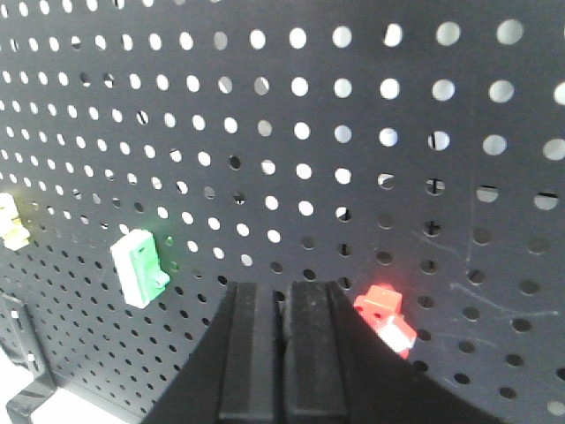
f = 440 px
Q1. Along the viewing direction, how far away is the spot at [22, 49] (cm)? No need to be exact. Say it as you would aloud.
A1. twenty-two centimetres

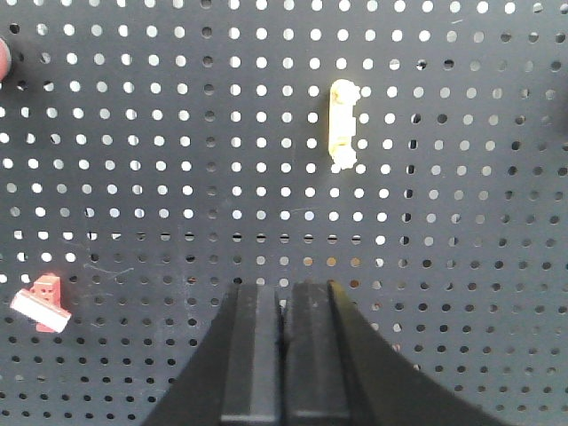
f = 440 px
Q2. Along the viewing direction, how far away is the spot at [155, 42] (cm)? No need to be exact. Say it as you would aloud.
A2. twenty-six centimetres

